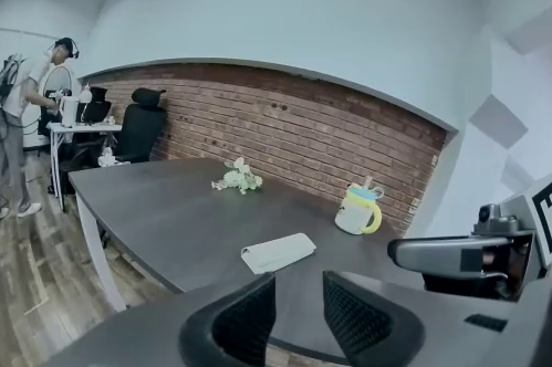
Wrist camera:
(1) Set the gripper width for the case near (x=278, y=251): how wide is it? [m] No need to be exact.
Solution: 0.06
